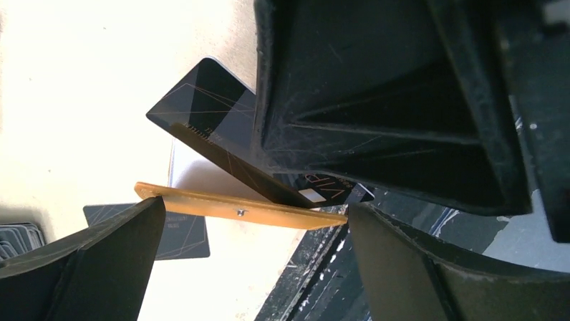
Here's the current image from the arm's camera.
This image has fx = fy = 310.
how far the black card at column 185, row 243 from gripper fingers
0.11m.
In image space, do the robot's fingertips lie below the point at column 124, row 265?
No.
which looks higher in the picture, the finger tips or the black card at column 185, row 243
The finger tips.
